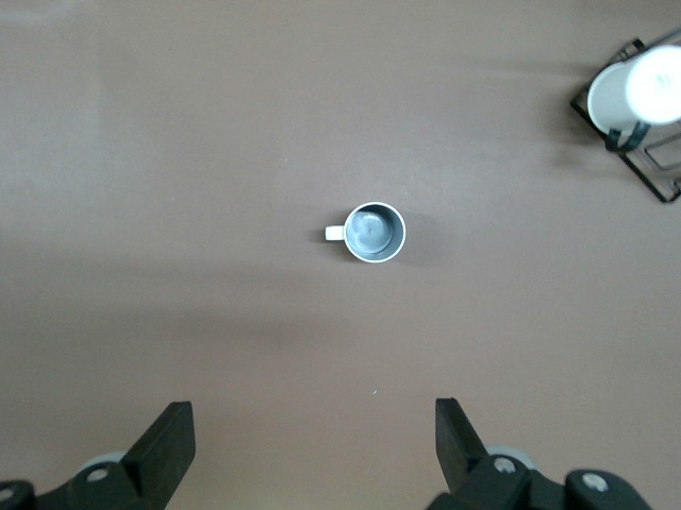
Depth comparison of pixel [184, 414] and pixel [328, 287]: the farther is pixel [328, 287].
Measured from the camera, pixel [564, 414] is 26.6 inches away.
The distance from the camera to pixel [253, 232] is 25.4 inches.
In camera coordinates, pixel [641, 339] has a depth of 26.1 inches.
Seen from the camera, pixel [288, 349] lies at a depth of 26.1 inches.
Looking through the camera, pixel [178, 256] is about 25.5 inches away.
